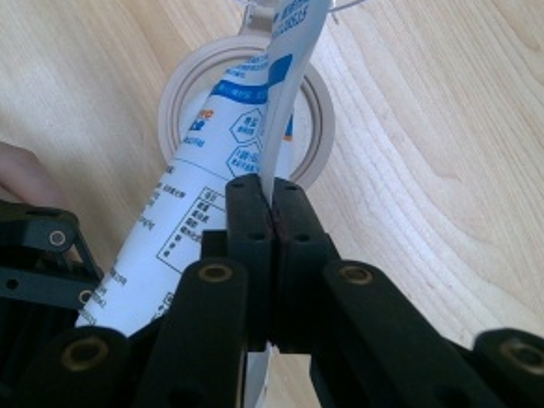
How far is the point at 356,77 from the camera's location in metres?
0.280

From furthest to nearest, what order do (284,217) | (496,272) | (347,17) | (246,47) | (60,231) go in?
1. (496,272)
2. (347,17)
3. (246,47)
4. (60,231)
5. (284,217)

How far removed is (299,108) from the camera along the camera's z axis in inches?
7.26

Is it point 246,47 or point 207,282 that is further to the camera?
point 246,47

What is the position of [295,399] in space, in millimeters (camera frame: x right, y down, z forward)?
(15, 132, 279)

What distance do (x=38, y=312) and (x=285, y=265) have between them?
279 mm

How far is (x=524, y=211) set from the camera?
303 millimetres

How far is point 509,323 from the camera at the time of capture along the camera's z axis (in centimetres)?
30.3

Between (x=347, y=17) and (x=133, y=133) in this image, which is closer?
(x=133, y=133)

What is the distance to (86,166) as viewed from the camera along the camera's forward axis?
0.251 m

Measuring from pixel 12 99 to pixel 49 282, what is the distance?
15.7 centimetres

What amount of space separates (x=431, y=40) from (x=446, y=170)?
0.090m

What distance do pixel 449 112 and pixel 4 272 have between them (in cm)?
28.2

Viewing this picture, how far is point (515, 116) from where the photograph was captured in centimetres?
30.0

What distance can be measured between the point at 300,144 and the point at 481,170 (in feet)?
0.568

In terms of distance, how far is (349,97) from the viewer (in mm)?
280

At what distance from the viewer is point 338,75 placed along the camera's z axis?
0.912 ft

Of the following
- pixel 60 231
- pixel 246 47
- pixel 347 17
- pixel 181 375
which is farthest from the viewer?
pixel 347 17

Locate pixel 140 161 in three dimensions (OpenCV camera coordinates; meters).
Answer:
(-0.086, -0.028, 0.257)

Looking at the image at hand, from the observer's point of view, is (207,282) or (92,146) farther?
(92,146)

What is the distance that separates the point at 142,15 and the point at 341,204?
18.2 cm

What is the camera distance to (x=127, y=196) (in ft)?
0.841

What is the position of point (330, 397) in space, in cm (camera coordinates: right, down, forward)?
(1.0, 3.5, 7.5)
